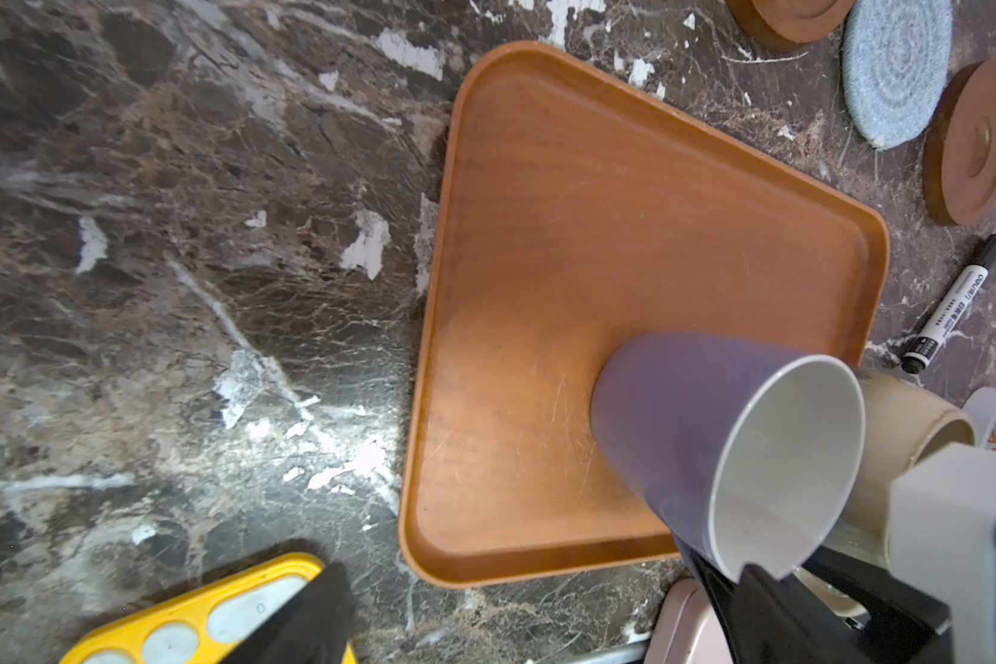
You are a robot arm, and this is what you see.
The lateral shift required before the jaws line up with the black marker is 13.2 in to the right.
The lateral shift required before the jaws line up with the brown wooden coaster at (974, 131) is 12.9 in to the right.
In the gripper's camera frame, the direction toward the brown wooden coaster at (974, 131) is up.
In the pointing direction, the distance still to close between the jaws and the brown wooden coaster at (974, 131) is 10.9 in.
